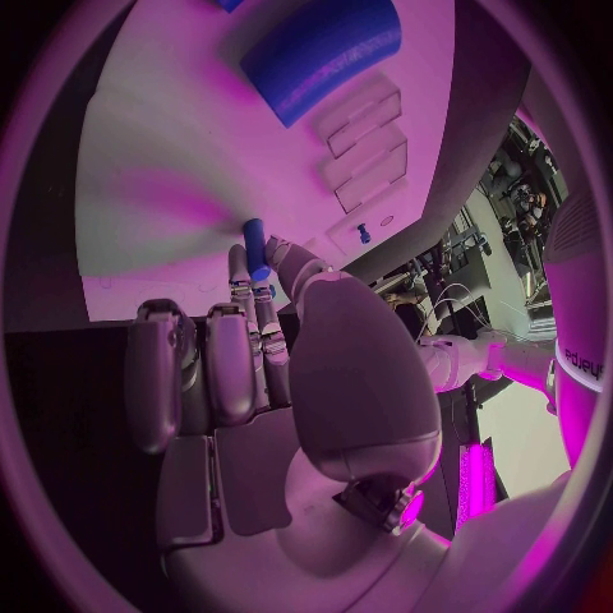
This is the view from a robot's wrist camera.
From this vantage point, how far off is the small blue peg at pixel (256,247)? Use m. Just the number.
0.126

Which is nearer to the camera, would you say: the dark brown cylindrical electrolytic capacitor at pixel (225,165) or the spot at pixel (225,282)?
Not in view

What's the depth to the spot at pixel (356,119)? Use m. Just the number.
0.076

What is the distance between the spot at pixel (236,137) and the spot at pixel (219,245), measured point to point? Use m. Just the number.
0.088

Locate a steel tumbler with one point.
No steel tumbler in this image

